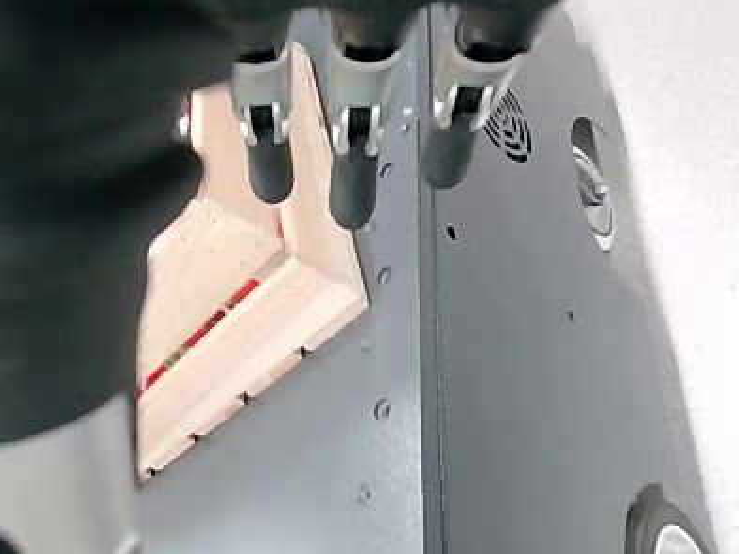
**Judging by depth only, is the spot at pixel <446, 63> nearer to the viewer than the spot at pixel <647, 517>? True or false?**
true

**Answer this for the image: the spot at pixel <172, 492> closer to the camera than the spot at pixel <732, 135>? True or false?**
true

**closer one? the spot at pixel <707, 433> / the spot at pixel <174, 309>**
The spot at pixel <174, 309> is in front.

**What's the depth of the spot at pixel <127, 93> in this frame?**
Around 5.2 cm.

